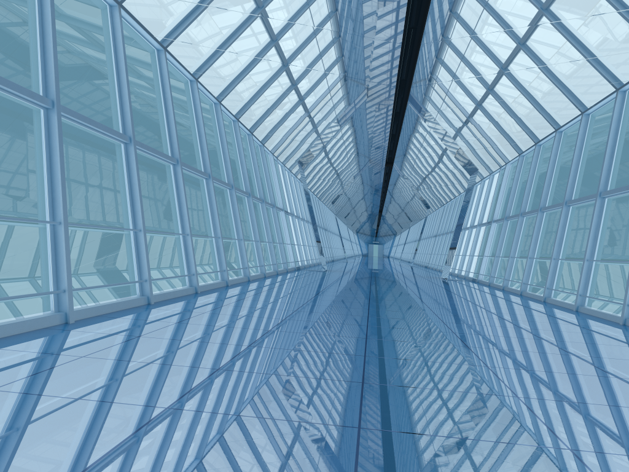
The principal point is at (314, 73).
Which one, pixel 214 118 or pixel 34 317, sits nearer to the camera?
pixel 34 317

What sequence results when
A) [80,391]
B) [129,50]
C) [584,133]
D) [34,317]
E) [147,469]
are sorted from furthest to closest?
[129,50] → [584,133] → [34,317] → [80,391] → [147,469]

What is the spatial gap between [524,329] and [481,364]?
297cm

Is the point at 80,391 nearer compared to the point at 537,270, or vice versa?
the point at 80,391

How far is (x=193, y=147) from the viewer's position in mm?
30475

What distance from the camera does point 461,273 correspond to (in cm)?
1998

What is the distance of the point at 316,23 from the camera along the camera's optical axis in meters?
7.20

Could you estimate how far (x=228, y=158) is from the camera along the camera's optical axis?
13.7 m

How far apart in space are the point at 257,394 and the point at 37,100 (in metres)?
4.03

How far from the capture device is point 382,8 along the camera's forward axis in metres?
6.25

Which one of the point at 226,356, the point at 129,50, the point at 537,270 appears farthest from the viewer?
the point at 129,50

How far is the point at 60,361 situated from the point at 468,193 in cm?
2028

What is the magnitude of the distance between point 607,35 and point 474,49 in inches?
82.1

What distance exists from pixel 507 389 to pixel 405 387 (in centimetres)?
73

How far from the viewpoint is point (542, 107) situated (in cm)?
1189

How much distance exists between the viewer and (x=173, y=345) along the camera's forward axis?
4.36 meters

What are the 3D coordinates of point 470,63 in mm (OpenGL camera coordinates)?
(2449, 161, -8179)

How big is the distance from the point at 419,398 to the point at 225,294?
6347mm

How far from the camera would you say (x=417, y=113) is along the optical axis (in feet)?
35.4

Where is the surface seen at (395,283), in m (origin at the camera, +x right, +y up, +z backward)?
(2.39, -6.16, -15.29)

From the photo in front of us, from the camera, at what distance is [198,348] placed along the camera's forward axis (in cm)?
433

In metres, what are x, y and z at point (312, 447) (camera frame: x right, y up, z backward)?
(-0.01, -1.67, -2.32)

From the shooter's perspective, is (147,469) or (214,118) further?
(214,118)
